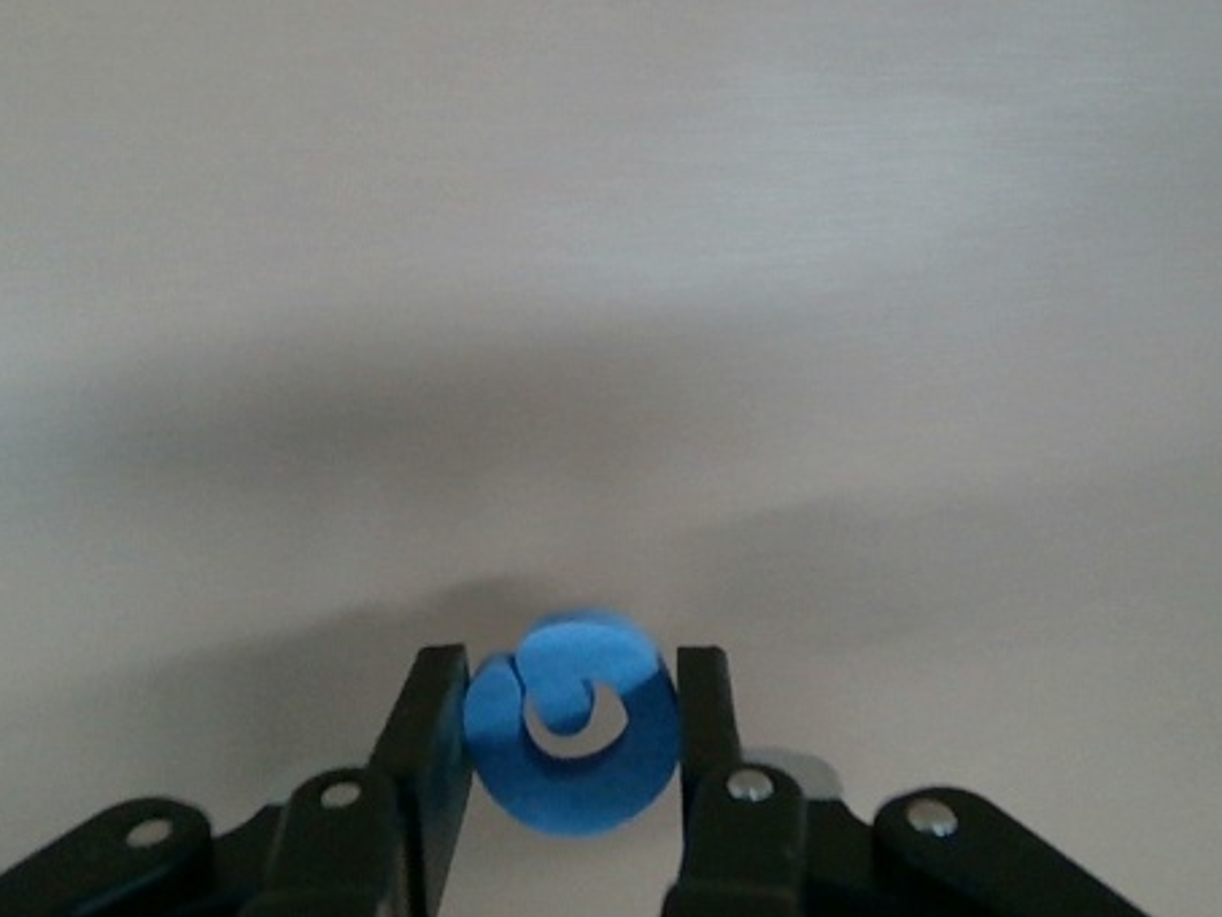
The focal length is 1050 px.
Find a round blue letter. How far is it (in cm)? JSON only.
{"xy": [570, 724], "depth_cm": 14.7}
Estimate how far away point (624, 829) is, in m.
0.206
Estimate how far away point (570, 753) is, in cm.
15.7
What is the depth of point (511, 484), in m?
0.203
